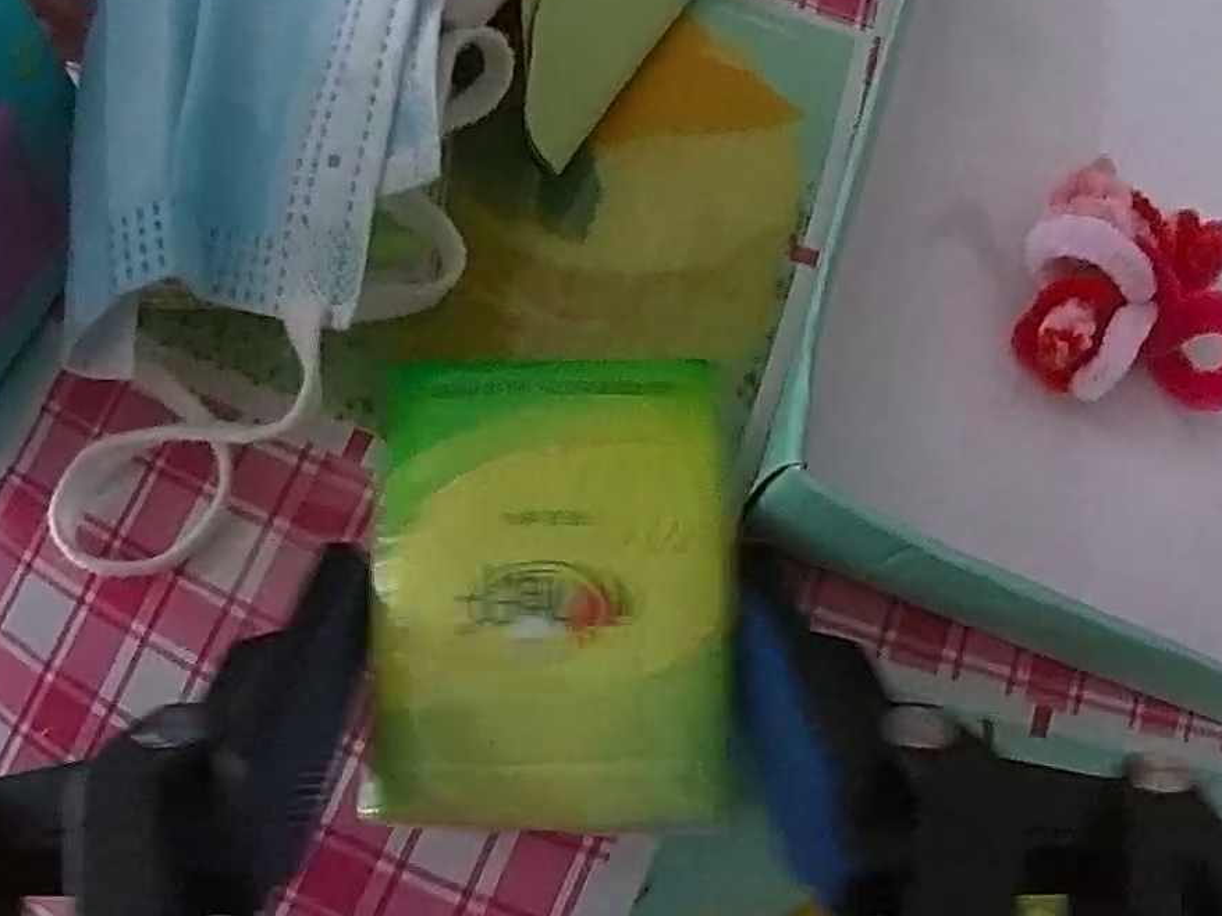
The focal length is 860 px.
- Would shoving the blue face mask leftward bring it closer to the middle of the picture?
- No.
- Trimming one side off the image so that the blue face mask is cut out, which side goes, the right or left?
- Left.
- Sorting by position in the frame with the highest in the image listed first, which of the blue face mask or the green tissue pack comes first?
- The blue face mask.
